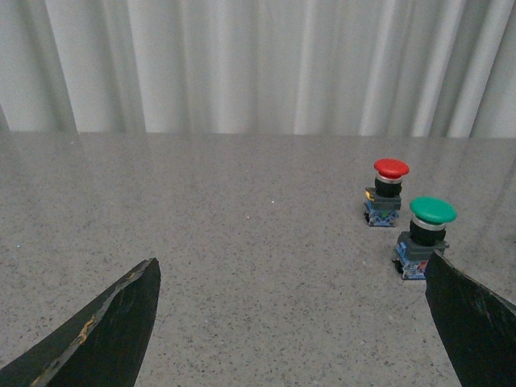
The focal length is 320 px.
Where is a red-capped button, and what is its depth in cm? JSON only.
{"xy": [391, 168], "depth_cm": 35.4}
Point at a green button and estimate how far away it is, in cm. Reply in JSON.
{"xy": [432, 210], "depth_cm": 28.0}
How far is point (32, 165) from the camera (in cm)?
53.5
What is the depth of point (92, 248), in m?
0.34
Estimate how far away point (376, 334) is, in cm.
25.4
